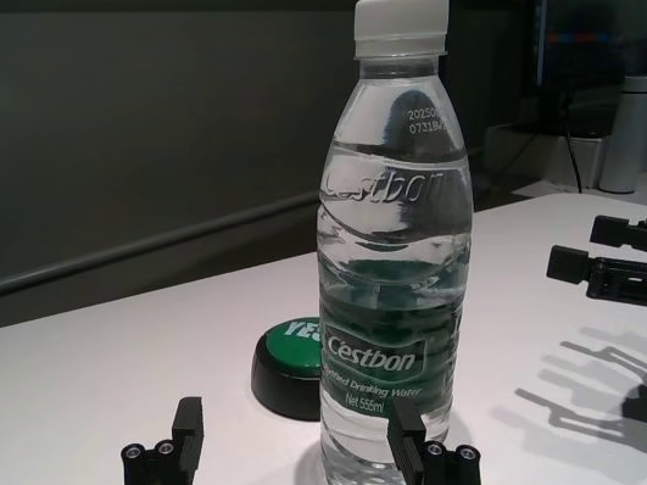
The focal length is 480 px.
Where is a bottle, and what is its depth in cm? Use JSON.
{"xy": [395, 212], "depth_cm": 18.2}
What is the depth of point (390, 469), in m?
0.227
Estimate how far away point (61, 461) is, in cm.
28.8
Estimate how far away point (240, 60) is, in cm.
90.0
